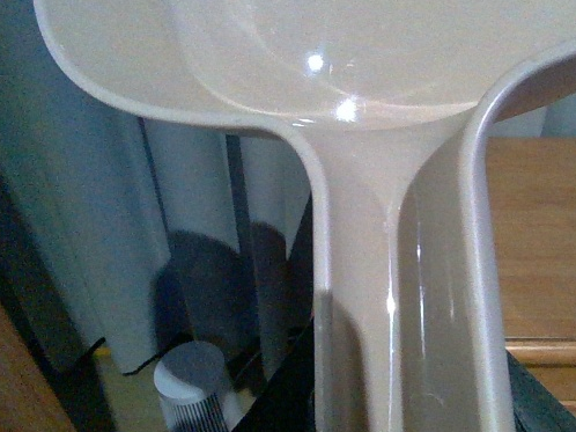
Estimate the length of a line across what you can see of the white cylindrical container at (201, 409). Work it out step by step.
Real size ≈ 11.2 cm
Edges: (163, 414), (234, 391)
Size in pixels = √((234 - 163)² + (414 - 391)²) = 75 px
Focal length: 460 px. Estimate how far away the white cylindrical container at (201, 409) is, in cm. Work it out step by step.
Distance = focal length × real size / size in pixels = 460 × 11.2 / 75 = 68.7 cm
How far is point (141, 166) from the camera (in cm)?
72.8
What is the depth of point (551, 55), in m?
0.072
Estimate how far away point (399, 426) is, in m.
0.077
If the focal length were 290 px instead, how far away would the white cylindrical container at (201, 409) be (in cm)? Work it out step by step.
Distance = focal length × real size / size in pixels = 290 × 11.2 / 75 = 43.3 cm
